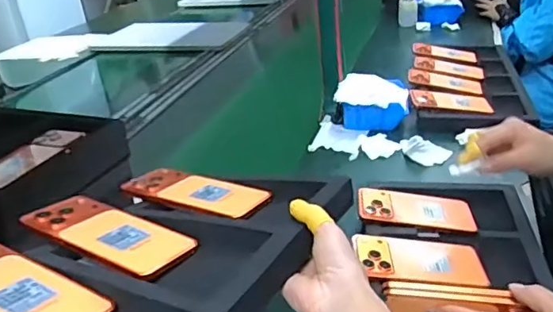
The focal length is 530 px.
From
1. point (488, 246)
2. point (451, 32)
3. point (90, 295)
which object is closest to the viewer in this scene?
point (90, 295)

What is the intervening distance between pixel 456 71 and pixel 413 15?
0.443m

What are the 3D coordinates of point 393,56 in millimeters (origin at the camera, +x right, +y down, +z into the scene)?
(319, -270, 1423)

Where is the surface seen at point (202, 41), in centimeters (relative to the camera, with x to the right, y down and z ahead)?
(-27.2, -42.1, 193.3)

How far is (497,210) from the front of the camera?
0.752 meters

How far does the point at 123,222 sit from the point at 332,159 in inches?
20.37

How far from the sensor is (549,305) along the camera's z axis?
0.484m

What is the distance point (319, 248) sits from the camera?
451 mm

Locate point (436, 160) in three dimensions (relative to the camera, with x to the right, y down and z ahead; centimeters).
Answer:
(27.8, 0.8, 91.3)

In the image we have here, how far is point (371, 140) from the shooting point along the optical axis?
1.004 metres

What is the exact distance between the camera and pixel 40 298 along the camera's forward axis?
1.340ft

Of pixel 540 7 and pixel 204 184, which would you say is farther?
pixel 540 7

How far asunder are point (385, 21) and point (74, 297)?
1.416 meters

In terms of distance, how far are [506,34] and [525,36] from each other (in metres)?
0.068

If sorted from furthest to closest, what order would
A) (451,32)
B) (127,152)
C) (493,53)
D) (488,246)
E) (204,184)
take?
(451,32) > (493,53) > (127,152) > (488,246) > (204,184)

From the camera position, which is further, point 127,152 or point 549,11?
point 549,11

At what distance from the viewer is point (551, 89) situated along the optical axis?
1.319 meters

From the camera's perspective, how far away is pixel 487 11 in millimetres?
1426

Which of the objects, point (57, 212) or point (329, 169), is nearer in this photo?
point (57, 212)

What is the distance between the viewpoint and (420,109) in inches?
40.98

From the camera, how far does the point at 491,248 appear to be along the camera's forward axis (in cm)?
69.7

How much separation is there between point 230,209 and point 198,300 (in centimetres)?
18.2

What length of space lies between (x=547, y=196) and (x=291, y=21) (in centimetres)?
176.7
